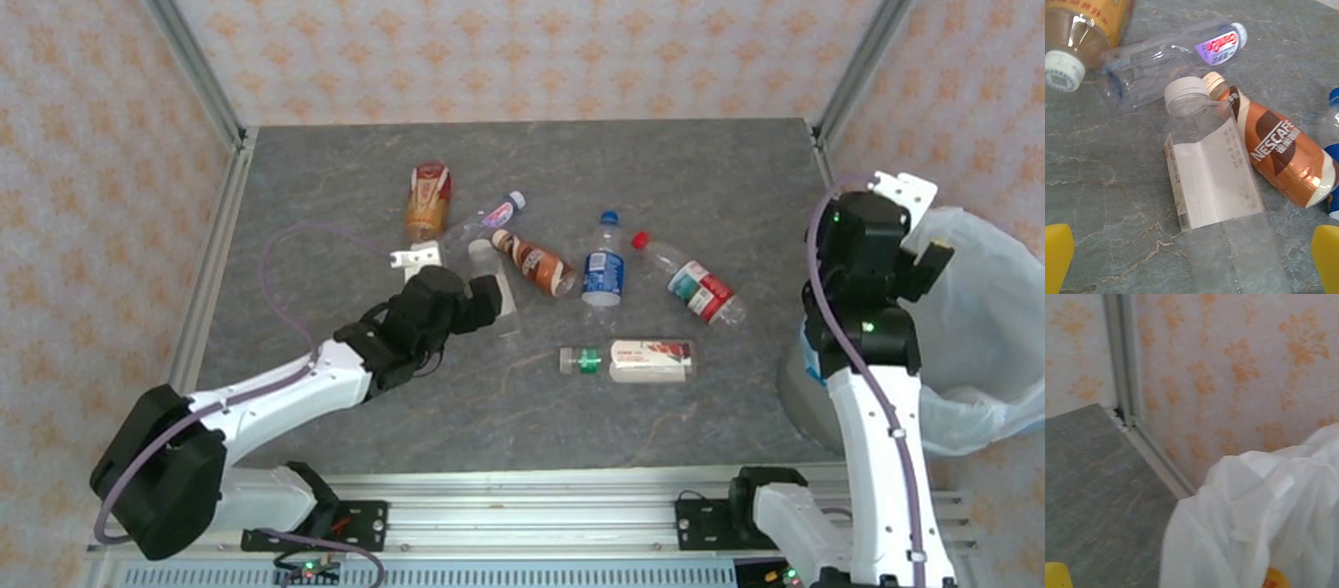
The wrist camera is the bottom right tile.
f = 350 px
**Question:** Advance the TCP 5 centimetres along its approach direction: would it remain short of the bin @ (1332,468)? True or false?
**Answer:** True

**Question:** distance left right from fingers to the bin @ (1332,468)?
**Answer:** Right: 0.044 metres

